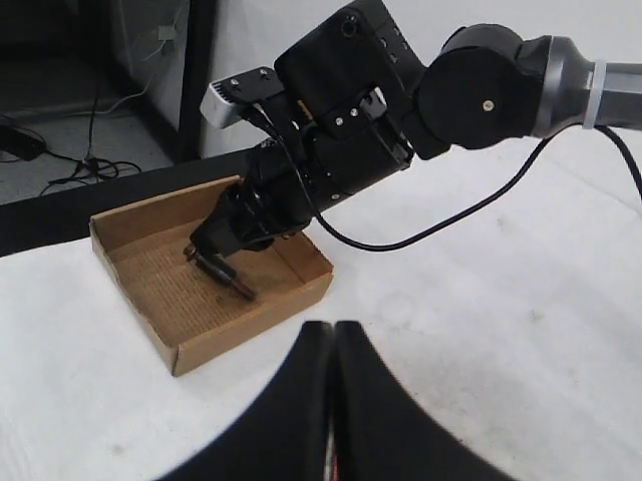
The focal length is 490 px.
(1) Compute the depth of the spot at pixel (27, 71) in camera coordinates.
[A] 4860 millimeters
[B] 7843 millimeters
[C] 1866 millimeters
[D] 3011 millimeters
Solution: C
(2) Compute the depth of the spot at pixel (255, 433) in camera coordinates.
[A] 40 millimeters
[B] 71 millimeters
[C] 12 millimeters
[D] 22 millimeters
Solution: B
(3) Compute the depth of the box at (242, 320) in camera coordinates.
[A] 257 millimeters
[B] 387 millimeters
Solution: B
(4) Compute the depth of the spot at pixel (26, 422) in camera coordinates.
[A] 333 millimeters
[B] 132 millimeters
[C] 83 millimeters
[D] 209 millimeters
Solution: A
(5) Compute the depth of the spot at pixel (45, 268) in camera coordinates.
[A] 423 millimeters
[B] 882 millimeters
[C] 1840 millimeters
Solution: A
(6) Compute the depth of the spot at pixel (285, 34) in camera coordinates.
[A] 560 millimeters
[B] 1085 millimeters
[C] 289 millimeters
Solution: B
